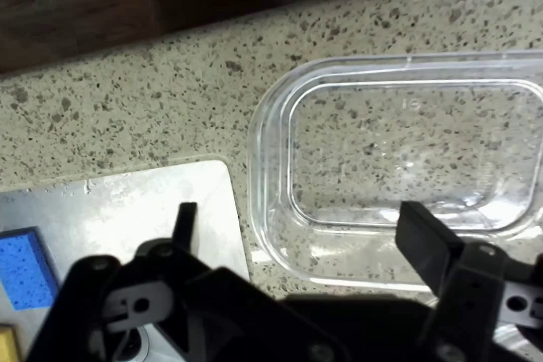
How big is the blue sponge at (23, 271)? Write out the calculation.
Actual span ≈ 11.5 cm
Edge pixels: (8, 236), (39, 307)
Apparent span = √((39 − 8)² + (307 − 236)²) = 77 px
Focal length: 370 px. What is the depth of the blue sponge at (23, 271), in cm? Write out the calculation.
Depth = focal length × actual span ÷ apparent span = 370 × 11.5 ÷ 77 = 55.3 cm
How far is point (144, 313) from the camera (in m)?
0.12
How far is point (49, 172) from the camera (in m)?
0.30
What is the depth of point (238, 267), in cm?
29.7
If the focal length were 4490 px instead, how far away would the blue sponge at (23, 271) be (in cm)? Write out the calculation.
Depth = focal length × actual span ÷ apparent span = 4490 × 11.5 ÷ 77 = 670.6 cm
